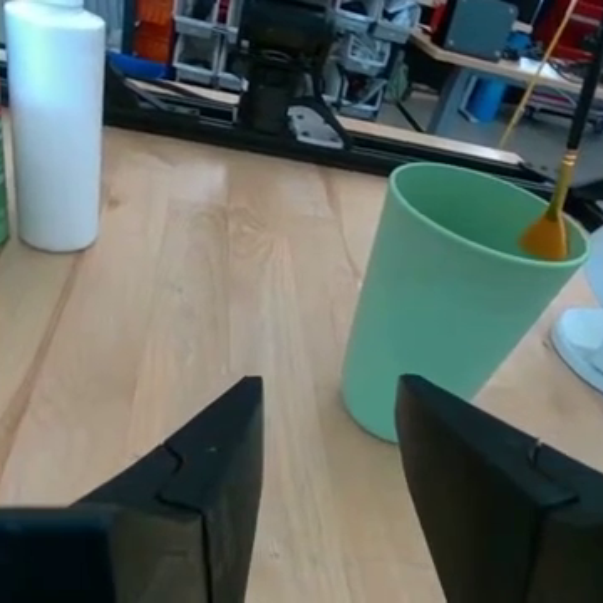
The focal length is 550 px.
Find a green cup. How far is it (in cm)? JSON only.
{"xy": [458, 295], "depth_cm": 21.1}
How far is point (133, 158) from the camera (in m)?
0.477
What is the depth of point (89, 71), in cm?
28.7
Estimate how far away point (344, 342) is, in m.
0.337
